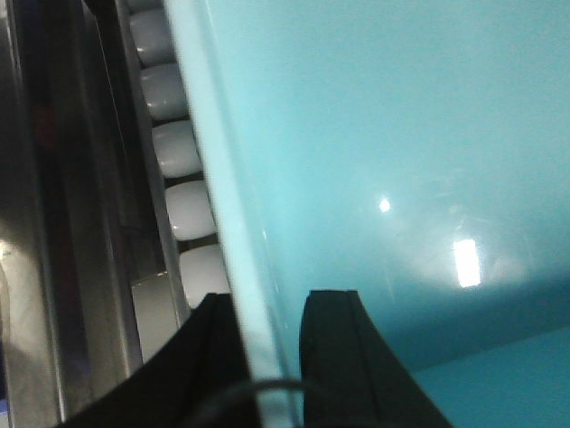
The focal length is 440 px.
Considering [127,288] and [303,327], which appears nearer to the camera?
[303,327]

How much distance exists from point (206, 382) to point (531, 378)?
0.16m

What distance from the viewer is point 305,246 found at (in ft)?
0.68

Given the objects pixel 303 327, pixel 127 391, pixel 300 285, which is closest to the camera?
pixel 127 391

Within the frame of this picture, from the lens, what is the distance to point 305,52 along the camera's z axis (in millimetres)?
205

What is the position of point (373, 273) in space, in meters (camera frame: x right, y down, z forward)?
(0.040, 0.027, 0.206)

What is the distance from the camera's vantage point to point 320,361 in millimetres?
82

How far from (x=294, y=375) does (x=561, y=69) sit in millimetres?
186

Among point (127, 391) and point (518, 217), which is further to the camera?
point (518, 217)

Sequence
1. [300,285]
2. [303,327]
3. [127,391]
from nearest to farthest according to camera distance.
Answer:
[127,391]
[303,327]
[300,285]

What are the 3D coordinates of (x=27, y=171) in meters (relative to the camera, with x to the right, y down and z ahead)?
(-0.132, -0.022, 0.227)

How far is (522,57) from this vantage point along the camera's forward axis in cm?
19.8

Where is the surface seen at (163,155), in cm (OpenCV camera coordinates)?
(-6.2, -3.0, 22.5)

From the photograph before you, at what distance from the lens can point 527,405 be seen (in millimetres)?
170

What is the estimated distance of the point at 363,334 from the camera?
9.1cm

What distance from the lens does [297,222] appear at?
0.21 m

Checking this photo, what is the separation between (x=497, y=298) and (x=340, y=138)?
0.328ft

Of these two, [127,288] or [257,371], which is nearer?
[257,371]

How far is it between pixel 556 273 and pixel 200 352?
0.18 meters

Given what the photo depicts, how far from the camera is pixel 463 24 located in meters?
0.20

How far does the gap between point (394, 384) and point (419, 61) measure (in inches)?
6.46

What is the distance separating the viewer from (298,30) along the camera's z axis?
0.20 metres

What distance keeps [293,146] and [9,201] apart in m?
0.14
